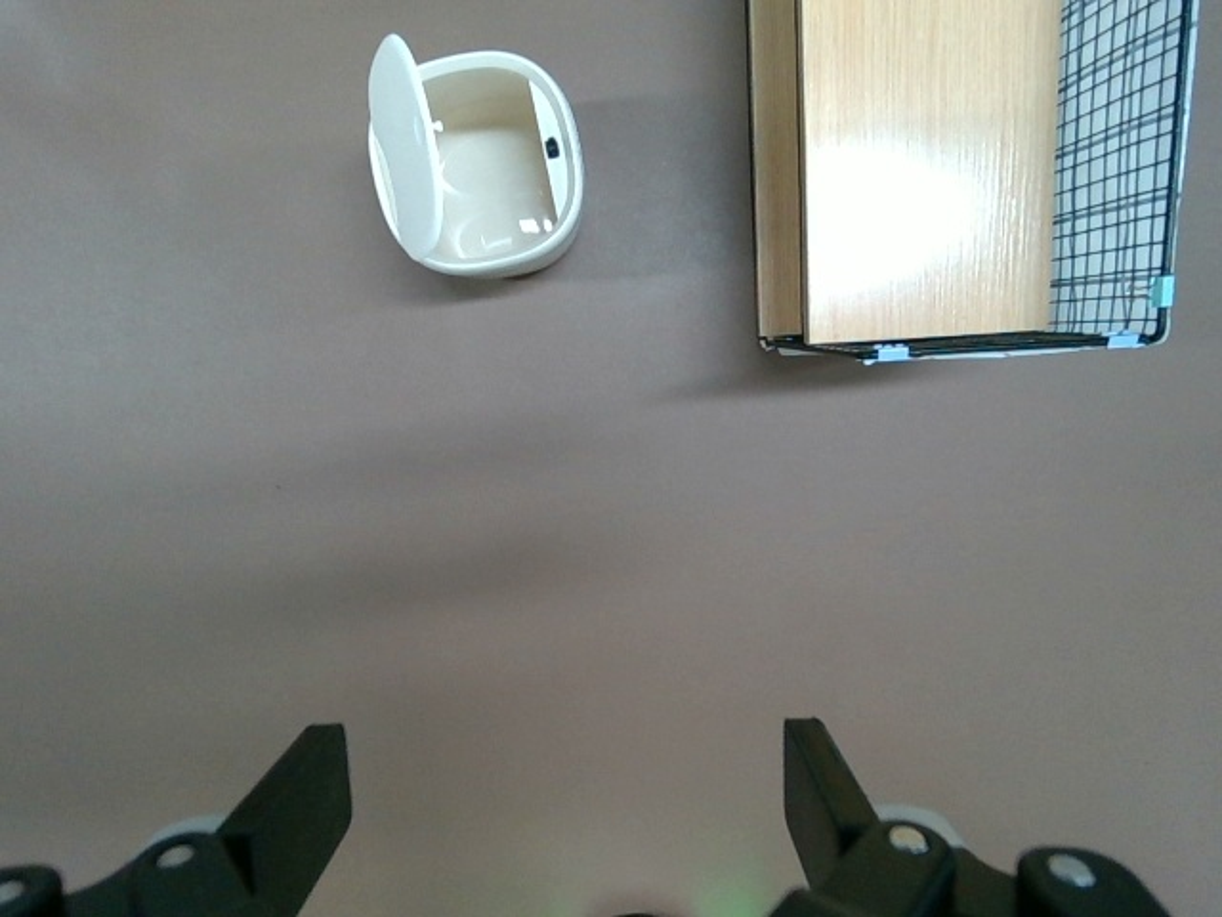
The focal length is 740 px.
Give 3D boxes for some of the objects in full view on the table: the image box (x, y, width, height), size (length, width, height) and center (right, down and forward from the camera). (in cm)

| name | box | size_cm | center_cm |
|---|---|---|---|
| white mini trash bin | [369, 34, 215, 243] | [13.3, 12.9, 18.5] | [-8.4, -19.1, 50.7] |

